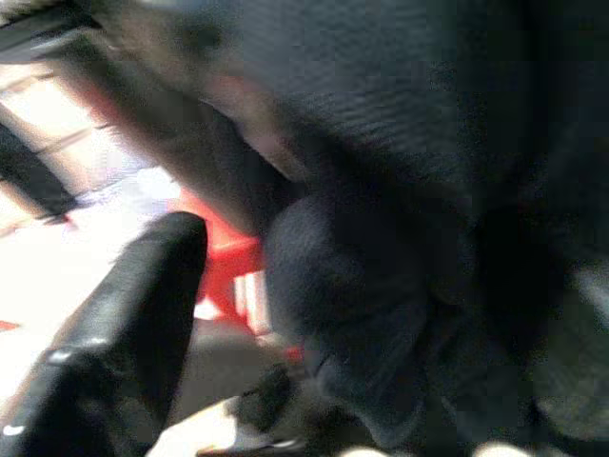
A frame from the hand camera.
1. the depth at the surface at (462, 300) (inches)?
3.2in
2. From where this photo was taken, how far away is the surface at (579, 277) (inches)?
2.5in
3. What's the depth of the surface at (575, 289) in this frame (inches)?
2.5in
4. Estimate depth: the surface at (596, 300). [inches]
2.2in
